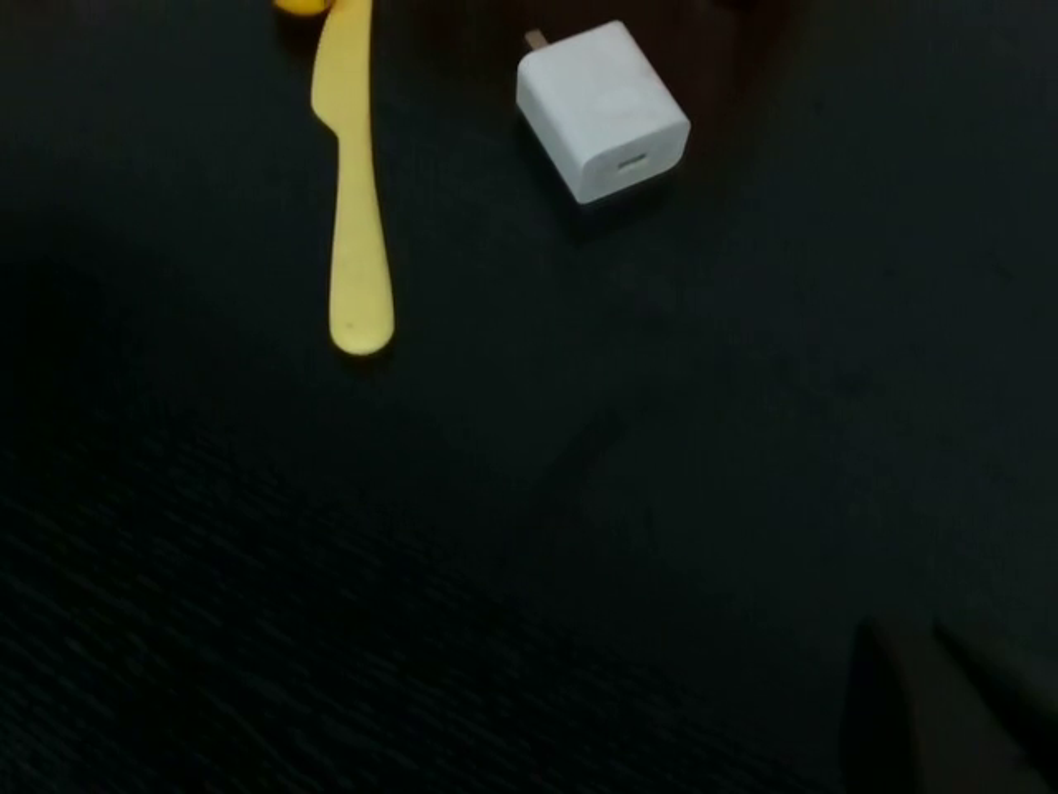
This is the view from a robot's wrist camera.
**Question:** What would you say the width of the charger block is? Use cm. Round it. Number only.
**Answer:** 5

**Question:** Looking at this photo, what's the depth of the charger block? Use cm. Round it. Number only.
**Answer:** 37

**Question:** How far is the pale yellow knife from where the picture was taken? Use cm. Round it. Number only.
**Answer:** 36

